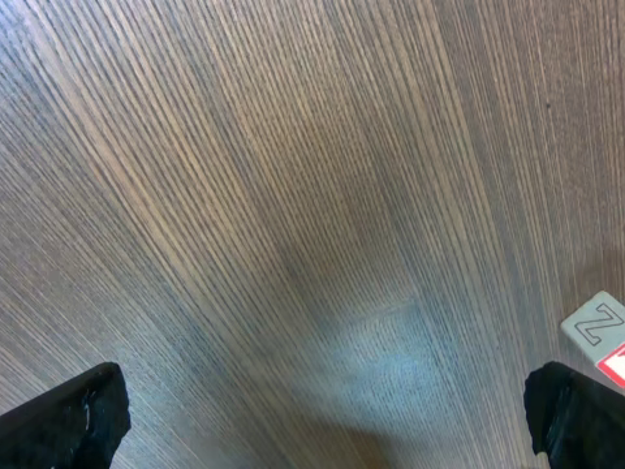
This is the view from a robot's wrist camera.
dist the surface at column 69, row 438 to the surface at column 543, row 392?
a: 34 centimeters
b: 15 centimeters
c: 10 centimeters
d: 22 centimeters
c: 10 centimeters
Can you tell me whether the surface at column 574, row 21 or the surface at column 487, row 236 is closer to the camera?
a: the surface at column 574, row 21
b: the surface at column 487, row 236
a: the surface at column 574, row 21
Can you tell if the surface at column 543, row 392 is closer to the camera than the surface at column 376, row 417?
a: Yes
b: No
a: Yes
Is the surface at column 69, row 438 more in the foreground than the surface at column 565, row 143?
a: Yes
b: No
a: Yes
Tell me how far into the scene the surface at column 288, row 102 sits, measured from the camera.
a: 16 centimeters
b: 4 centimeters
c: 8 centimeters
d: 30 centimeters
a: 16 centimeters
